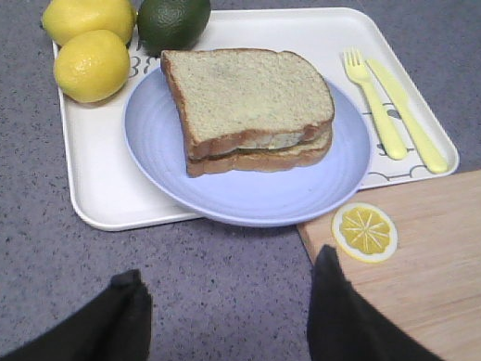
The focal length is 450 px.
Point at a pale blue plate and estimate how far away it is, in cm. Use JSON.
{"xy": [291, 197], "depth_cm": 39.9}
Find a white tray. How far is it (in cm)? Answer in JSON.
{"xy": [112, 197], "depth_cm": 38.4}
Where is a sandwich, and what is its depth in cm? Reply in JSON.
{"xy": [256, 107], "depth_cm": 38.0}
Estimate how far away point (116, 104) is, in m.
0.443
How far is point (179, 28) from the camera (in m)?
0.457
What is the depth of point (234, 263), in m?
0.372
